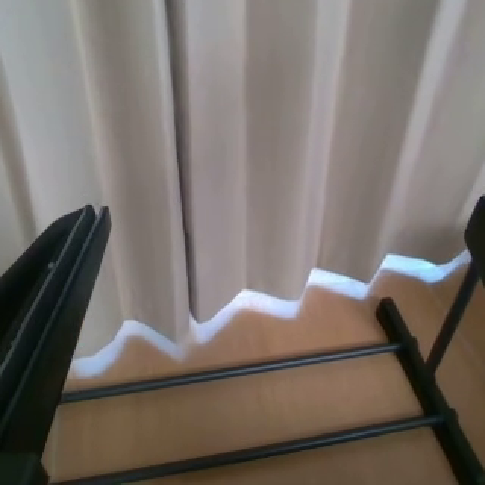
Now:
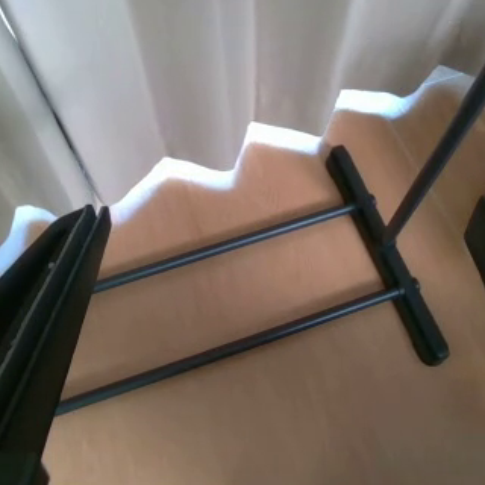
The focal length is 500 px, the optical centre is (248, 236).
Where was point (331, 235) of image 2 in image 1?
[378, 368]
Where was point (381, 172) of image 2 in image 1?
[421, 322]
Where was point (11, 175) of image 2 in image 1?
[131, 287]
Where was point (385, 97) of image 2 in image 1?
[424, 264]
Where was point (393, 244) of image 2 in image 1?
[432, 379]
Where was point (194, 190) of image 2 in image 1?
[266, 318]
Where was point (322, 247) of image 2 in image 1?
[369, 375]
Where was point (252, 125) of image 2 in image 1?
[314, 270]
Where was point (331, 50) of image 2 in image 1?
[384, 217]
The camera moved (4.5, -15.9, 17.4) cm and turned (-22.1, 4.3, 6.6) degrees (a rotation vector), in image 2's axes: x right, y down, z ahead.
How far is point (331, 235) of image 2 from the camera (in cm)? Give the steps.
Match in image 1: (378, 368)
Lens distortion: small
With the camera's turn undone = (378, 368) rotated by (22.1, -4.3, -6.6) degrees = (339, 159)
Parallax in y = 159 - 235 = -76 px
Pixels from centre = 159 - 236 = -77 px
Depth = (focal length * move down - pixels from centre * move ahead) / parallax = (500 * (-15.9) - (-77) * 17.4) / (-76) = (-7950 - (-1339.8)) / (-76) = -6610.2 / (-76) = 87.0 cm
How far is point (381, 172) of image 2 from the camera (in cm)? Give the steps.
Match in image 1: (421, 322)
Lens distortion: small
With the camera's turn undone = (421, 322) rotated by (22.1, -4.3, -6.6) degrees = (379, 109)
Parallax in y = 109 - 172 = -63 px
Pixels from centre = 109 - 236 = -127 px
Depth = (focal length * move down - pixels from centre * move ahead) / parallax = (500 * (-15.9) - (-127) * 17.4) / (-63) = (-7950 - (-2209.8)) / (-63) = -5740.2 / (-63) = 91.1 cm
